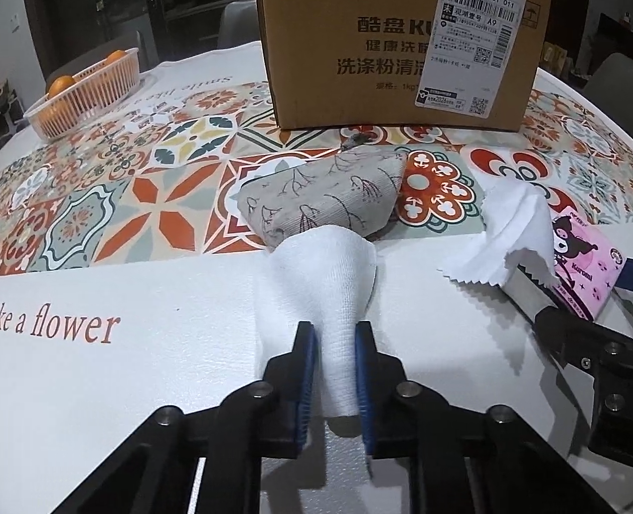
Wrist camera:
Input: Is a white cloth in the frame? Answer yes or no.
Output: yes
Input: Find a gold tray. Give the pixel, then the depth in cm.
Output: not in the image
